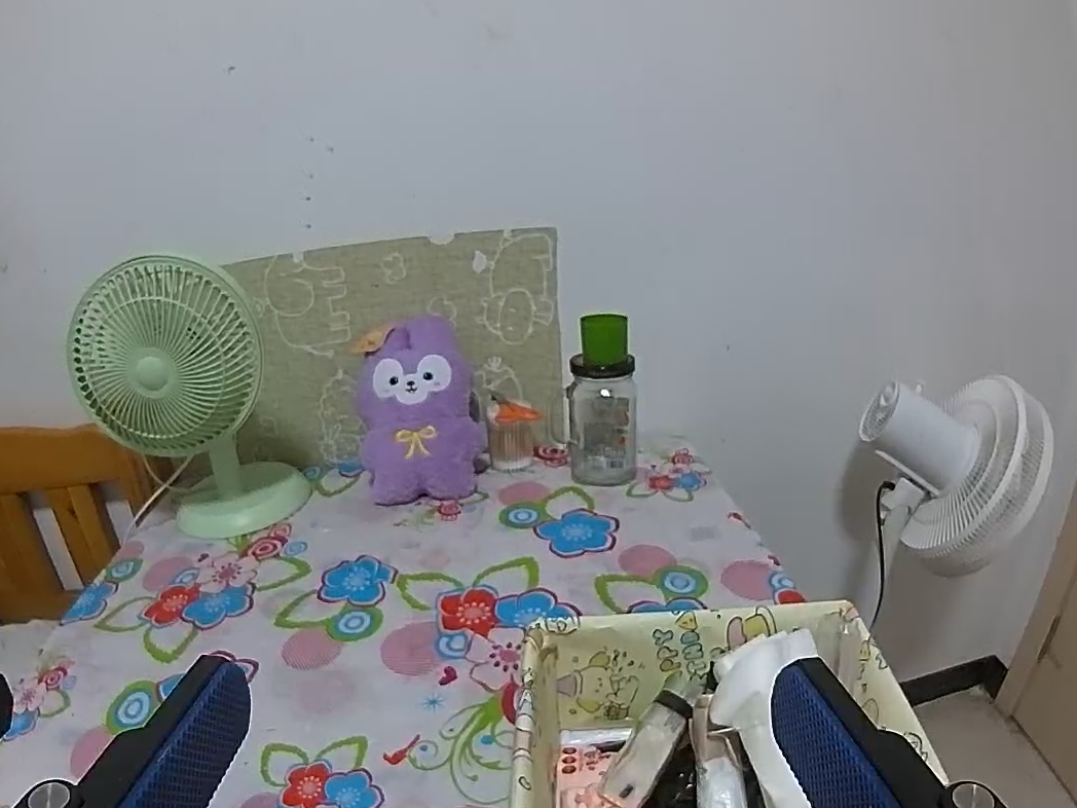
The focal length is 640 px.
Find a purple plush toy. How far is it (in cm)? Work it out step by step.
Location: (419, 443)
Edges: (360, 415), (468, 404)
Size in the image = √((468 − 360)² + (415 − 404)²) = 109 px
Physical size ≈ 12.4 cm
Distance from the camera = focal length × physical size / size in the image = 640 × 12.4 / 109 = 72.8 cm
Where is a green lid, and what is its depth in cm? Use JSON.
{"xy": [602, 332], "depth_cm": 64.9}
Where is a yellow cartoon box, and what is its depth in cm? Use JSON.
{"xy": [591, 670], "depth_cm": 35.5}
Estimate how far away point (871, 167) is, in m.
0.691
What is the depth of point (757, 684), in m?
0.260
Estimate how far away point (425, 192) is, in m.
0.699
